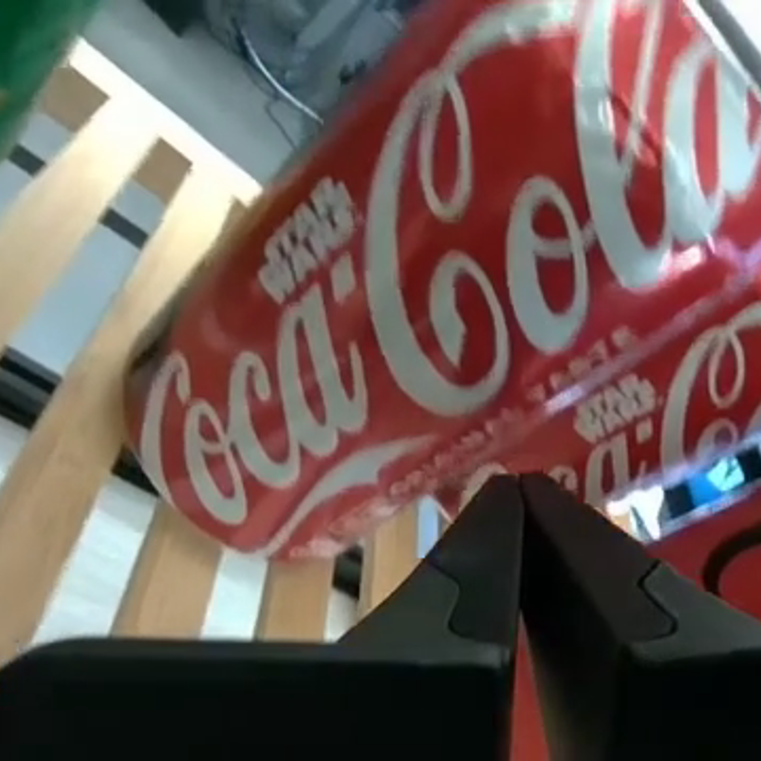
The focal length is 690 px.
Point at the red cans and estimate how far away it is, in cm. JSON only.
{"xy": [489, 277], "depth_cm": 9.9}
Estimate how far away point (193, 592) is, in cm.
13.1
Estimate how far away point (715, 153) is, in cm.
9.2
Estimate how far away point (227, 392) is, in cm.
12.4
